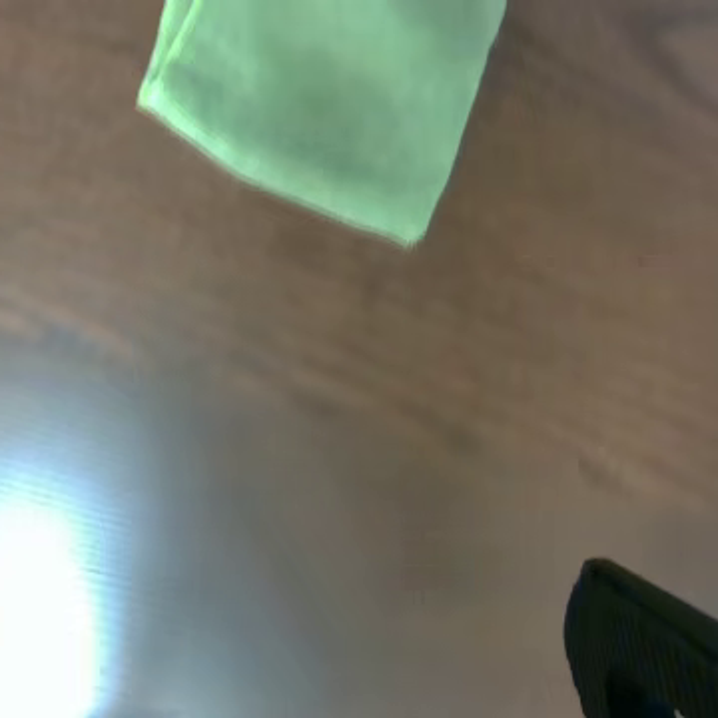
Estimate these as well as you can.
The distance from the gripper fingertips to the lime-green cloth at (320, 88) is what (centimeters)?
25.4 cm
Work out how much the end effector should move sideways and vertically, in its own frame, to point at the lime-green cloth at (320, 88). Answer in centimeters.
right by 2.5 cm / up by 5.4 cm
